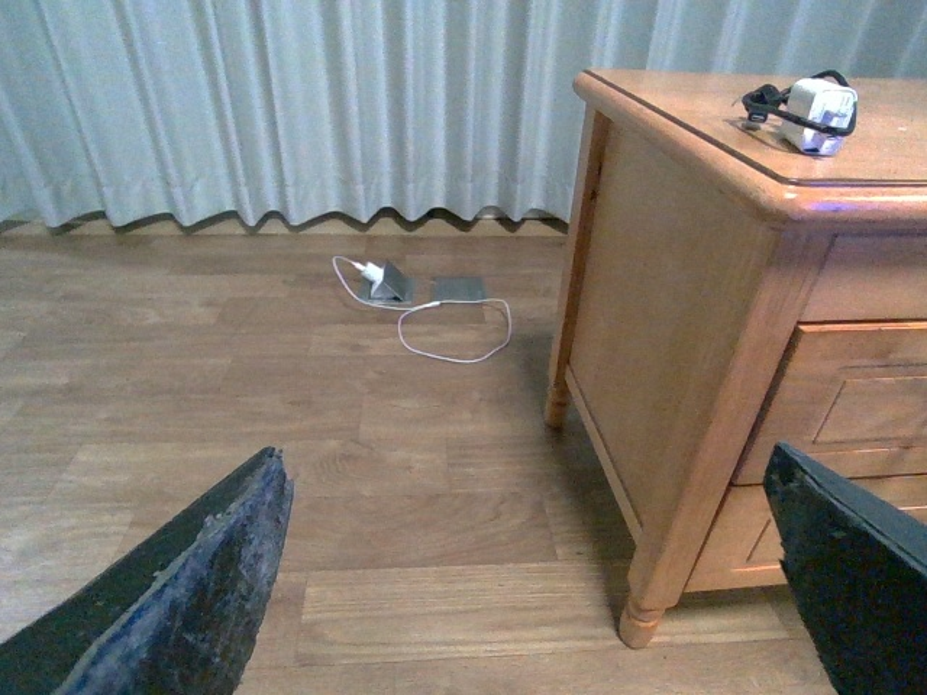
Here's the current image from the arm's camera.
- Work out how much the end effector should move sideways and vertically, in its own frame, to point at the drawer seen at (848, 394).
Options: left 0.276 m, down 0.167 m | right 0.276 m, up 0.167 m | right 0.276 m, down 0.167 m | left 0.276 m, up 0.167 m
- right 0.276 m, down 0.167 m
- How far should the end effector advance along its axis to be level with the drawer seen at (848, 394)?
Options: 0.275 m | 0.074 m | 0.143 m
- 0.275 m
